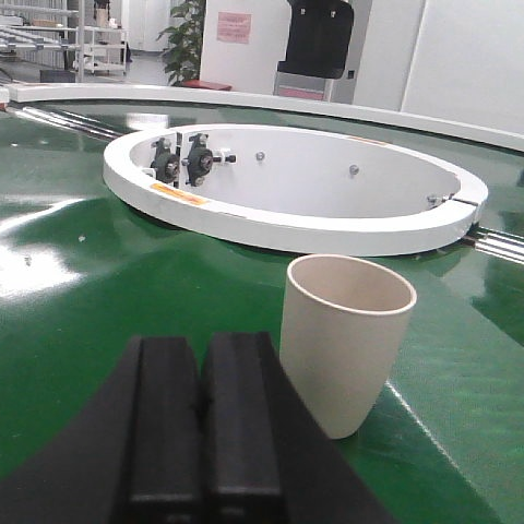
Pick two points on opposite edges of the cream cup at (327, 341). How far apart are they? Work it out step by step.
Physical size ~ 6.9 cm
Edges: (282, 325), (392, 364)
Apparent size = sqrt((392 - 282)**2 + (364 - 325)**2) = 117 px
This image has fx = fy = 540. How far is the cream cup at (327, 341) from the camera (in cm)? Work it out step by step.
Depth = focal length * physical size / apparent size = 540 * 6.9 / 117 = 31.8 cm
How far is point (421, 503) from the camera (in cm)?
30.5
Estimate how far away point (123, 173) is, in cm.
70.9
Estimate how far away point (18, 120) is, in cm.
113.0
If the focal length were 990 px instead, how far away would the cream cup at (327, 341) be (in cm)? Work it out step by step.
Depth = focal length * physical size / apparent size = 990 * 6.9 / 117 = 58.4 cm
